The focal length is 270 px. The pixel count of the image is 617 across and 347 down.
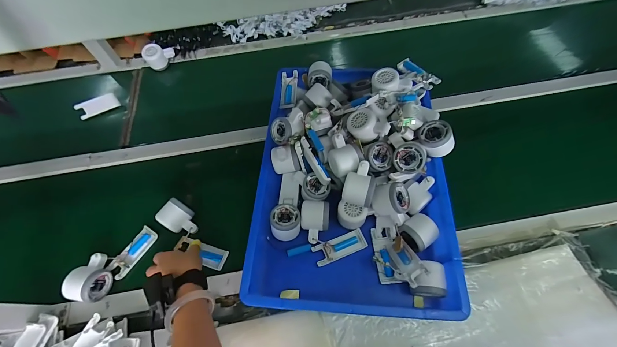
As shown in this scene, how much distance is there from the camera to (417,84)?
0.60 meters

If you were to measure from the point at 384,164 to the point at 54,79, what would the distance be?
102.2 centimetres

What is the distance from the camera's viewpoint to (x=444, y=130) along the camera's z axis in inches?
19.80

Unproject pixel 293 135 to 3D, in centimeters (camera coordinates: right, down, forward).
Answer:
(-3.1, -7.8, 55.6)

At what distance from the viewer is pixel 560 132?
0.49 metres

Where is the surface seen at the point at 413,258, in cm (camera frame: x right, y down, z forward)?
(18.4, 14.9, 46.9)

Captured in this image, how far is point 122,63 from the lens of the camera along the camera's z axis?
82.7 centimetres

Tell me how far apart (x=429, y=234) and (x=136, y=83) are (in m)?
0.87

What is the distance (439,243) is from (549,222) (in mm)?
241

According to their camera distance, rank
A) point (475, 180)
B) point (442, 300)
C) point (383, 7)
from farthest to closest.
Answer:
point (383, 7) > point (475, 180) > point (442, 300)

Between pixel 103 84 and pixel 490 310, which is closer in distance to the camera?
pixel 490 310

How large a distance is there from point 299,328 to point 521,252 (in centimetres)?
43.9

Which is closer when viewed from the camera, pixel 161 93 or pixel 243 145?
pixel 243 145

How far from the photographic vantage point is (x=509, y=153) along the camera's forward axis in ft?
2.11

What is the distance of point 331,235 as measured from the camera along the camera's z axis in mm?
542

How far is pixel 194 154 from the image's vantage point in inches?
25.45

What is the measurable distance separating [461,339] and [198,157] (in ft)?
2.10

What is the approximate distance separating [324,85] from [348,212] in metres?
0.32

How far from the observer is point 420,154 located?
1.609 ft

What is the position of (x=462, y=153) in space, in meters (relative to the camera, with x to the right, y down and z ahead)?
(0.455, -0.059, 0.792)

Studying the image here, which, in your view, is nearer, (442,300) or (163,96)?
(442,300)

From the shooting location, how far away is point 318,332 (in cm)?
46.6

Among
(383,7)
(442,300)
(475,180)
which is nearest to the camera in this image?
(442,300)
